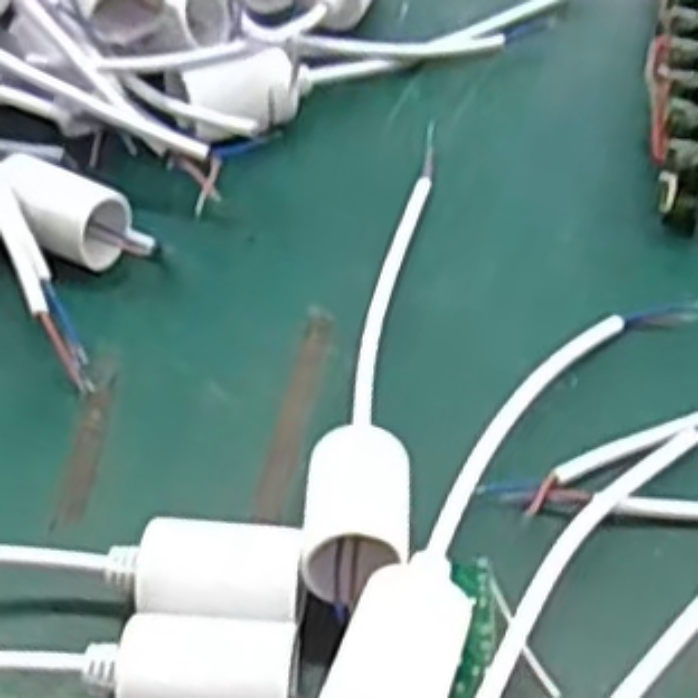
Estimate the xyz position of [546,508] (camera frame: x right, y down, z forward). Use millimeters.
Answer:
(58, 47, 365)

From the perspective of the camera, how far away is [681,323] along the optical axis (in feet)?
1.380

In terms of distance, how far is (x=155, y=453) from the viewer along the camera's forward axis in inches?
15.31

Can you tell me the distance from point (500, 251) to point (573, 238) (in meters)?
0.029

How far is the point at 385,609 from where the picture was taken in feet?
1.033

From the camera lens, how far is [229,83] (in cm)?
47.0

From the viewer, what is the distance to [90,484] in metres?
0.382

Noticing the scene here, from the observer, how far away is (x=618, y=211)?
18.37 inches

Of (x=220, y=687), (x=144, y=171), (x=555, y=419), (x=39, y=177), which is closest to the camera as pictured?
(x=220, y=687)

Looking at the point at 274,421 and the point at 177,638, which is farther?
the point at 274,421

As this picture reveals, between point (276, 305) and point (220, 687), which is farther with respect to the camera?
point (276, 305)

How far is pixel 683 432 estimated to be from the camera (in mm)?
384

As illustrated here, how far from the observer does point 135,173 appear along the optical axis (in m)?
0.473

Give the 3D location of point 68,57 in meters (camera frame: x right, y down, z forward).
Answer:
(-0.100, -0.104, 0.455)

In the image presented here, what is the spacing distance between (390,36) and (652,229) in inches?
5.46

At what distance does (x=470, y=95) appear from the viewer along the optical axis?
50.8 cm

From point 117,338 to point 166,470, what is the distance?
0.184ft

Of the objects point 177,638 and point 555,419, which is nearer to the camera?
point 177,638

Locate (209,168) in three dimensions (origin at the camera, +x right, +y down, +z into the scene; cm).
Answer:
(-4.8, -6.2, 43.9)

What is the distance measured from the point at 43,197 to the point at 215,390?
0.090 meters

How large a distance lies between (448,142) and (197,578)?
8.81 inches

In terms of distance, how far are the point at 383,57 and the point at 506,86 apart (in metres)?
0.051

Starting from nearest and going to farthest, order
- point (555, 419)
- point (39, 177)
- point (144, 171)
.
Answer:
point (555, 419) → point (39, 177) → point (144, 171)
